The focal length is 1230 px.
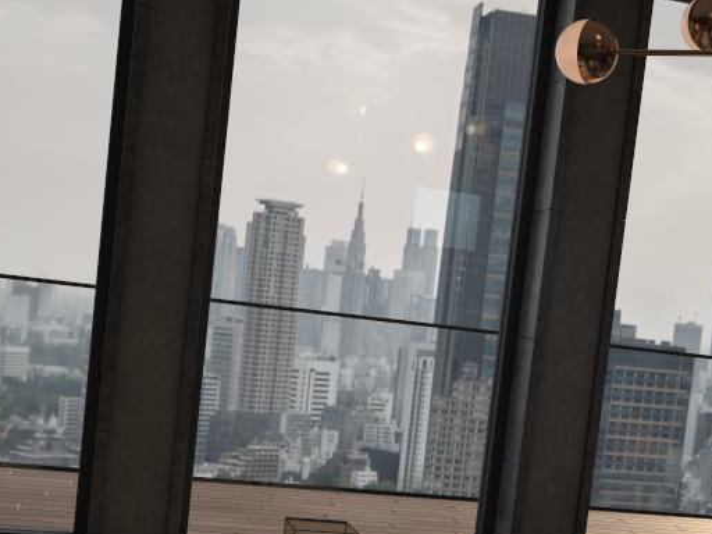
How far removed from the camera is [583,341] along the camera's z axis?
18.9 feet

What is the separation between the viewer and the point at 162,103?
212 inches

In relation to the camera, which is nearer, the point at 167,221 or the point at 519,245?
the point at 167,221

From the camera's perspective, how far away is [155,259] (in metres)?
5.38

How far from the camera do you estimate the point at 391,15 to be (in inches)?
231

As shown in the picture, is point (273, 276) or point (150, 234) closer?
point (150, 234)

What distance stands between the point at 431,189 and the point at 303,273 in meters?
0.73

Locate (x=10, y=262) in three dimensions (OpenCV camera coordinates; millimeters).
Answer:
(-1496, -10, 5524)

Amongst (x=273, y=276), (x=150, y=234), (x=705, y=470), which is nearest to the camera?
(x=150, y=234)

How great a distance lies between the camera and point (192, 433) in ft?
18.4

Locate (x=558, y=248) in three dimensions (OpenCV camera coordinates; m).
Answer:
(0.94, -0.09, 5.73)

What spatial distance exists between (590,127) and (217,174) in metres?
1.72

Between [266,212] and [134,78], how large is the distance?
84cm

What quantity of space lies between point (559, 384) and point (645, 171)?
119cm

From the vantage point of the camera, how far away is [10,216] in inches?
218

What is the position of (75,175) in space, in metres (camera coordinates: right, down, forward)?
(-1.22, -0.39, 5.58)

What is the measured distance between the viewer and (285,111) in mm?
5762

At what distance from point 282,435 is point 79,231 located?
50.6 inches

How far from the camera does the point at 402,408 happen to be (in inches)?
231

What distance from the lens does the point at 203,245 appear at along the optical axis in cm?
539

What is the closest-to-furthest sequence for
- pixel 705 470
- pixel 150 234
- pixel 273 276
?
pixel 150 234, pixel 273 276, pixel 705 470

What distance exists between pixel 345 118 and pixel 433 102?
1.40 ft
